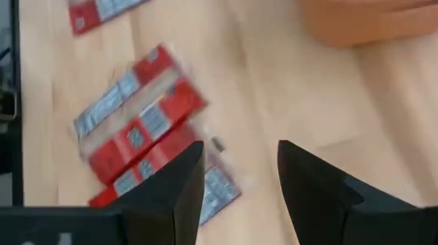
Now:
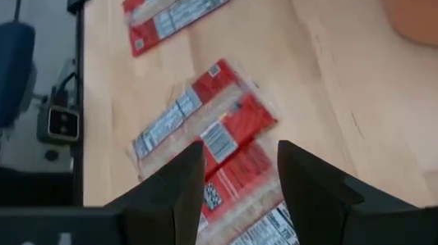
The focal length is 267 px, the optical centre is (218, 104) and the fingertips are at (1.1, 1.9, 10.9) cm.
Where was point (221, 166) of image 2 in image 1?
[157, 143]
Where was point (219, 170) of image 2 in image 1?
[154, 146]
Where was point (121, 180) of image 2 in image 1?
[62, 159]
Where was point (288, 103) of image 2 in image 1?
[217, 88]
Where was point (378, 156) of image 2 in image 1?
[285, 134]
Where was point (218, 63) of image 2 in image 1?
[157, 47]
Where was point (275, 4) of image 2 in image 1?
out of view
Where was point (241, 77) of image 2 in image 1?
[177, 62]
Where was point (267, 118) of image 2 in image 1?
[199, 101]
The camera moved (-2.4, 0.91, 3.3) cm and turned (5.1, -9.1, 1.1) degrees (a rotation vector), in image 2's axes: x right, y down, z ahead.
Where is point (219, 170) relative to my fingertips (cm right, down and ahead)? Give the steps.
Match in image 1: (154, 146)
Lens distortion: small
With the camera's turn undone = (154, 146) rotated by (-5.1, 9.1, -1.1) degrees = (198, 170)
Shift in x = 198 − 219 = -21 px
Pixels from centre = 198 − 218 = -20 px
Depth = (focal length × move right − pixels from centre × move ahead) / shift = (267 × (-2.4) − (-20) × 3.3) / (-21) = (-640.8 − (-66)) / (-21) = -574.8 / (-21) = 27.4 cm
Right of the camera = (x − centre x) × depth / focal length = (219 − 218) × 27.4 / 267 = 0.1 cm
Down from the camera = (y − centre y) × depth / focal length = (170 − 104) × 27.4 / 267 = 6.8 cm
From the fingertips = (right, down, depth) − fingertips = (0.1, 6.8, 27.4) − (1.1, 1.9, 10.9) = (-1.0, 4.9, 16.5) cm
Would the fingertips close on that exact spot? no
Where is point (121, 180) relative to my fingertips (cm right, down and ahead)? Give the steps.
Match in image 1: (62, 159)
Lens distortion: small
With the camera's turn undone = (62, 159) rotated by (-5.1, 9.1, -1.1) degrees = (113, 182)
Shift in x = 113 − 121 = -8 px, too small to triangulate
Depth ≈ 33.1 cm
Right of the camera ≈ -12.2 cm
Down from the camera ≈ 9.5 cm
From the fingertips = (right, down, depth) − fingertips = (-12.2, 9.5, 33.1) − (1.1, 1.9, 10.9) = (-13.3, 7.6, 22.2) cm
Would the fingertips close on that exact spot? no
